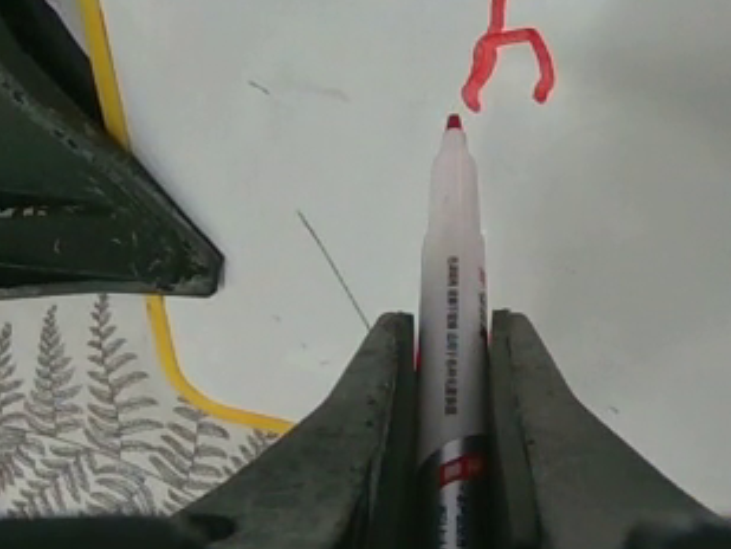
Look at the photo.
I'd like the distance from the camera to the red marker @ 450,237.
13.9 centimeters.
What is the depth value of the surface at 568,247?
23.6 centimeters.
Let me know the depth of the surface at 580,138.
21.8 centimeters.
